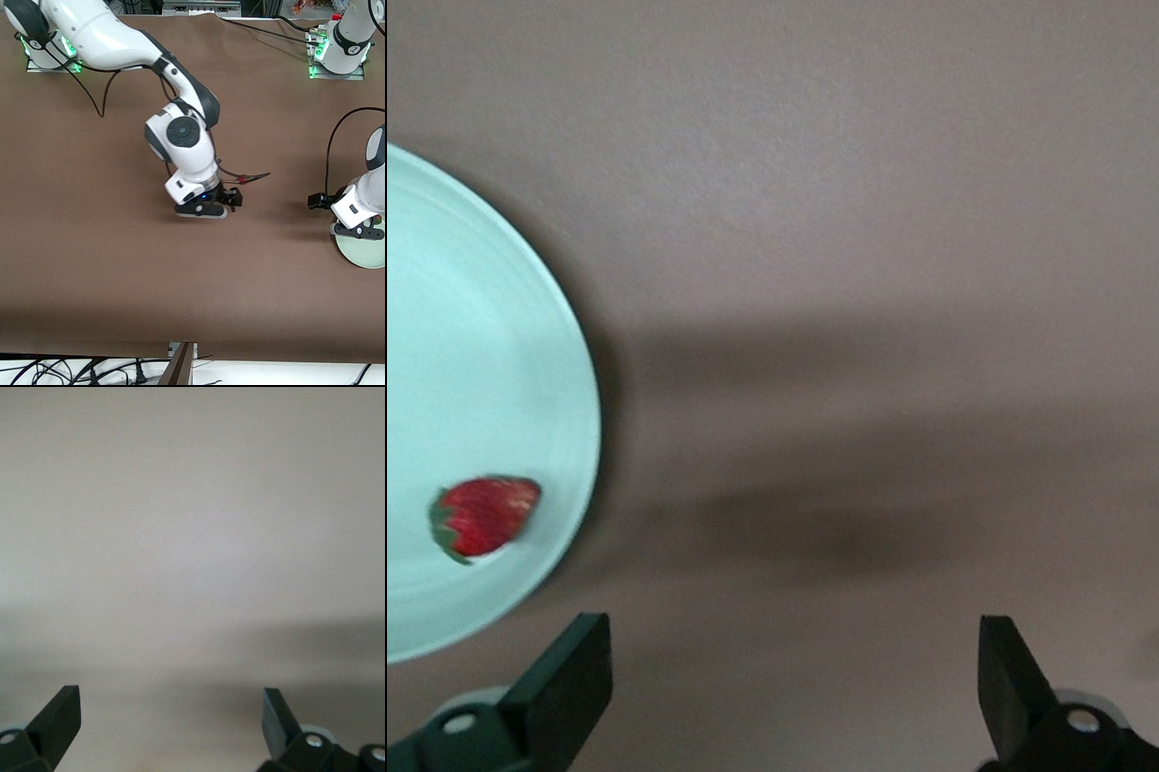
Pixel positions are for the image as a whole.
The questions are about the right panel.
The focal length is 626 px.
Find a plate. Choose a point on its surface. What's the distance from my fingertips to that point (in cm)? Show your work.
Where the fingertips would meet: pixel (796, 628), depth ≈ 16.4 cm
Plate: pixel (429, 355), depth ≈ 23.7 cm
Forward = object depth − fingertip depth = 23.7 − 16.4 = 7.3 cm
Right of the fingertips ≈ -14.5 cm
Down from the fingertips ≈ -7.7 cm
Total distance = √(forward² + right² + down²) = √(7.3² + (-14.5)² + (-7.7)²) = 18.0 cm
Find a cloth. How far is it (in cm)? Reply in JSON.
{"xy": [960, 322], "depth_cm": 26.8}
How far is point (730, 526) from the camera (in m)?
0.273
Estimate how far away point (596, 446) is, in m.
0.236
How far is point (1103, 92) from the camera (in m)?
0.256
